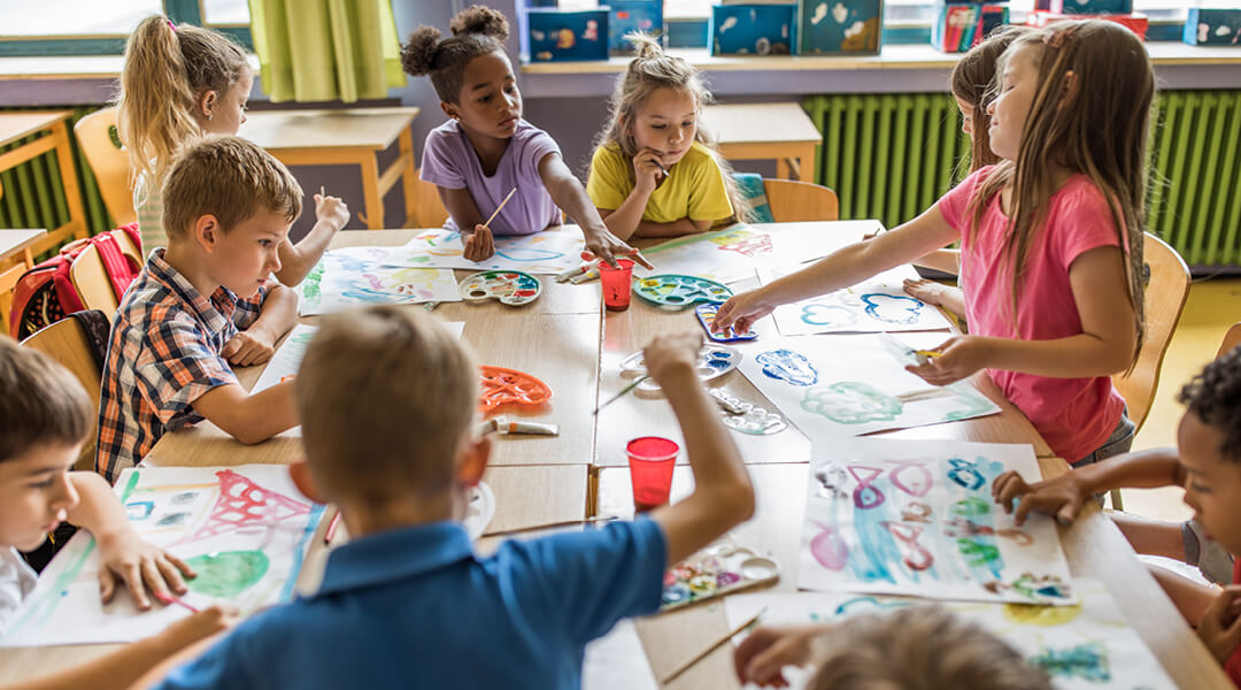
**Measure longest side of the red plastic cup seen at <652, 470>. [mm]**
Around 92 mm

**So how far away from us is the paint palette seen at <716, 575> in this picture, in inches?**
Around 63.5 in

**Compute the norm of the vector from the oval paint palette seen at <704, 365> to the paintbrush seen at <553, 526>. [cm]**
Around 49.5 cm

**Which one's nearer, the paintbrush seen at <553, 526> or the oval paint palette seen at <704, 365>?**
The paintbrush

